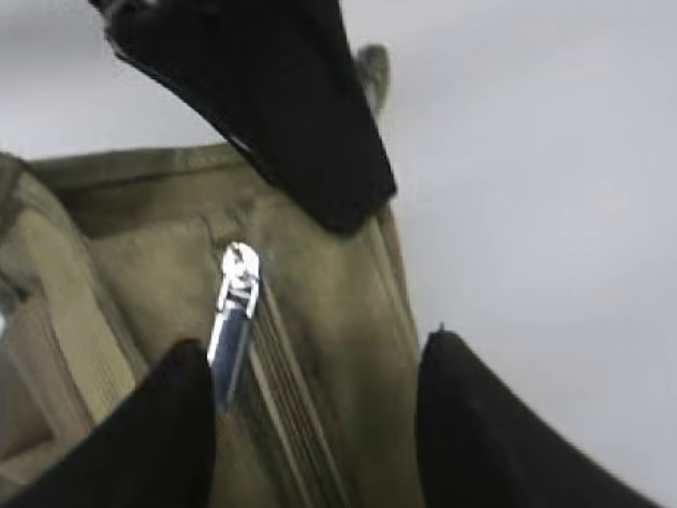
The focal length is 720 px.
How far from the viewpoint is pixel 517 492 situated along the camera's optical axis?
0.075m

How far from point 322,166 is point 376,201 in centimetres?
1.9

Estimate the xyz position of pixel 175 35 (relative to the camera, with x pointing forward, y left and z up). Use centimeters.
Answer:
(14.2, 3.2, 4.3)

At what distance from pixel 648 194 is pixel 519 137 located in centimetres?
7.7

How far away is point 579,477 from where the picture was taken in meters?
0.078

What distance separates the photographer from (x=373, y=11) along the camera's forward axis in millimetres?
413

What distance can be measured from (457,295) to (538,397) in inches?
2.53

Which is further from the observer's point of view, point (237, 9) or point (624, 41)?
point (624, 41)

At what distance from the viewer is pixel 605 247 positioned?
0.392m

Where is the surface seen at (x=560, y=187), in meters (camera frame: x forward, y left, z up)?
(0.399, -0.122, 0.037)

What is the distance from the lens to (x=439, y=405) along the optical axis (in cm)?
10.5

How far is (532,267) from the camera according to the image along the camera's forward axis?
38.4 cm

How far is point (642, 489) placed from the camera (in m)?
0.356

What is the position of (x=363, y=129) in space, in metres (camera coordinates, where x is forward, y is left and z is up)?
(0.170, -0.006, 0.029)

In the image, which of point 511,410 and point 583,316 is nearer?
point 511,410

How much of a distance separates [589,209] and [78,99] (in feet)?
0.928

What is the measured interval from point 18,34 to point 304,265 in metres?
0.283

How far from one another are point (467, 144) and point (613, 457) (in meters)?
0.179

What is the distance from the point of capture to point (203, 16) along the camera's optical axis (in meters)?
0.143

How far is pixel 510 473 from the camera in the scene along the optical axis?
0.079 meters

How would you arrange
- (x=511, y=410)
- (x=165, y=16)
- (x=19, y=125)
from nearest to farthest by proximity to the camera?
(x=511, y=410)
(x=165, y=16)
(x=19, y=125)

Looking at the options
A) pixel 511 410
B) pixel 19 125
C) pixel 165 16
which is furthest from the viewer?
pixel 19 125
